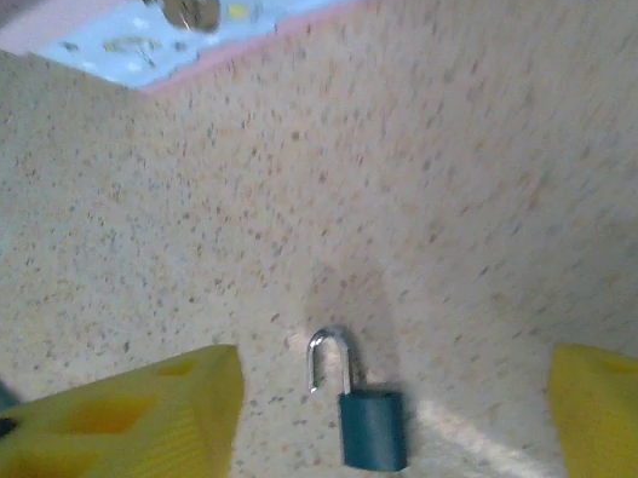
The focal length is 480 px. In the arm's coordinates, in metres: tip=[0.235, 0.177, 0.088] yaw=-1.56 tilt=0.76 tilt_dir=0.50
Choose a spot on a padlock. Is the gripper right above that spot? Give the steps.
Padlock: pixel (374, 441)
Where the gripper would land: (484, 333)
Offset right in the picture ≈ -0.037 m
Offset up in the picture ≈ -0.037 m
Picture right, in the arm's axes = (cos(yaw), sin(yaw)) = (cos(-1.56), sin(-1.56)) = (0.011, -1.000)
Picture up, in the arm's axes = (-sin(yaw), cos(yaw)) = (1.000, 0.011)
Move = offset right × picture right + offset up × picture up = -0.037 × (0.011, -1.000) + (-0.037) × (1.000, 0.011) = (-0.037, 0.037) m
Goal = tip + move = (0.235, 0.177) + (-0.037, 0.037) = (0.198, 0.214) m
Length of the move = √((-0.037)² + 0.037²) = 0.052 m
Lined up (within 0.02 m)? 0.052 ≥ 0.02, so no
